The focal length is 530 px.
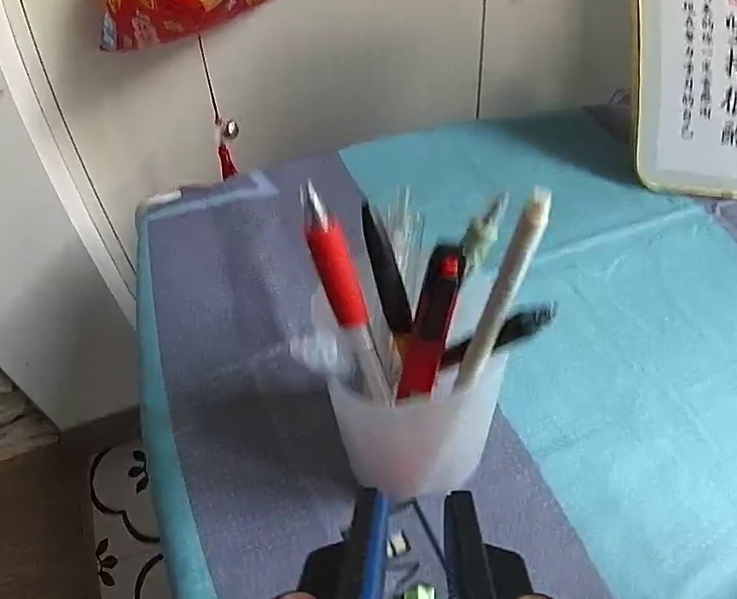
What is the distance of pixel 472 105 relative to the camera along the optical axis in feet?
2.229

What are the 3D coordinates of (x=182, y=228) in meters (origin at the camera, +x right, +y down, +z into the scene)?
(-0.143, -0.057, 0.384)

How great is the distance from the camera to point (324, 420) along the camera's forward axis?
0.865 ft

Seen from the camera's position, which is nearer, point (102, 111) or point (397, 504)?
point (397, 504)

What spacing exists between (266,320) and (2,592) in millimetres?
844

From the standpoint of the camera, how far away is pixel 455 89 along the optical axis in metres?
0.656

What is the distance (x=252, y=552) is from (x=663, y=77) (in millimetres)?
431

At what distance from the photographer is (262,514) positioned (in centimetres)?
23.1

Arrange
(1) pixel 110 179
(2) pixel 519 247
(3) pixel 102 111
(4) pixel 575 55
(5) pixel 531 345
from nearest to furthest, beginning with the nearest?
(2) pixel 519 247, (5) pixel 531 345, (3) pixel 102 111, (1) pixel 110 179, (4) pixel 575 55

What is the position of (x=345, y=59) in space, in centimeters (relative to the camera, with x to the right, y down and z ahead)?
(-3.2, -28.9, 58.3)

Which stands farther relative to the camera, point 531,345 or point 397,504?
point 531,345

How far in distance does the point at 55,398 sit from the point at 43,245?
0.310m

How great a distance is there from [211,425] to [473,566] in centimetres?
21.6

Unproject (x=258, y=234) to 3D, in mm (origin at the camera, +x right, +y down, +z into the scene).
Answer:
(-79, -48, 370)

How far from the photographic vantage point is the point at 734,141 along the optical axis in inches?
14.00

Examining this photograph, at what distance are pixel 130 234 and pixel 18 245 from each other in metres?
0.163

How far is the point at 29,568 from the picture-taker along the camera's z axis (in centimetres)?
68.4

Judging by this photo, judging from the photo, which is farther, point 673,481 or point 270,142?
point 270,142

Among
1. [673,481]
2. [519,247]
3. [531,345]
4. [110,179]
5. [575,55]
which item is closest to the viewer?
[519,247]

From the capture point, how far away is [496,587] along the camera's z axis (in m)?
0.072

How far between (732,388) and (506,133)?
290 millimetres

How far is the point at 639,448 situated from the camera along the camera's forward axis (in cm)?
23.8

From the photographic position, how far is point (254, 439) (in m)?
0.259
